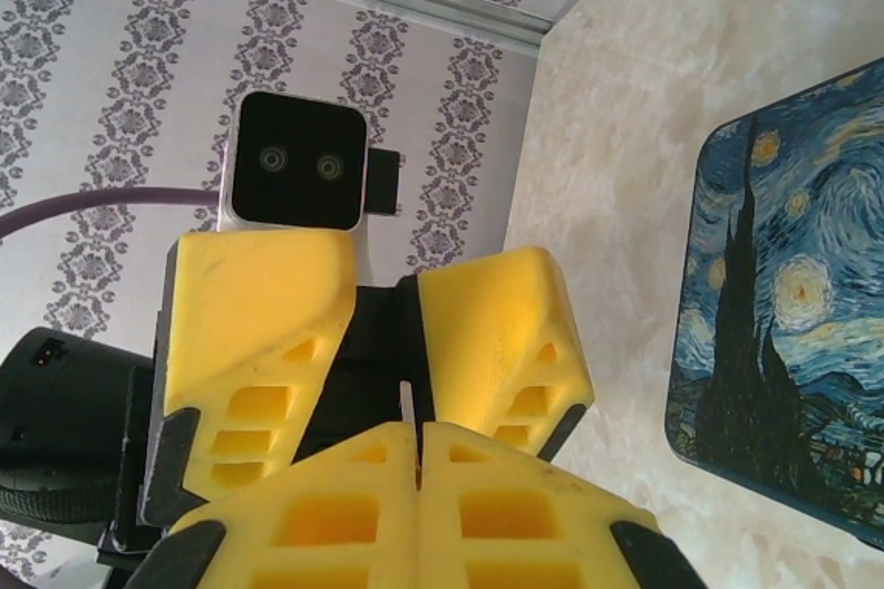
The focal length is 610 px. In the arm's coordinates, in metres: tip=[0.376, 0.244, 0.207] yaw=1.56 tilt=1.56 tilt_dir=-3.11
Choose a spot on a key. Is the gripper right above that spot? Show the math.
Key: pixel (405, 407)
Going straight down, the gripper lands: right of the image
Offset right in the image ≈ -0.051 m
Offset up in the image ≈ 0.061 m
Image right, in the arm's axes = (cos(yaw), sin(yaw)) = (cos(1.56), sin(1.56)) = (0.011, 1.000)
Image up, in the arm's axes = (-sin(yaw), cos(yaw)) = (-1.000, 0.011)
Move = offset right · image right + offset up · image up = -0.051 · (0.011, 1.000) + 0.061 · (-1.000, 0.011) = (-0.062, -0.050) m
Goal = tip + move = (0.376, 0.244) + (-0.062, -0.050) = (0.314, 0.194) m
Length of the move = √((-0.062)² + (-0.050)²) = 0.080 m
Lined up (within 0.02 m)? 0.080 ≥ 0.02, so no
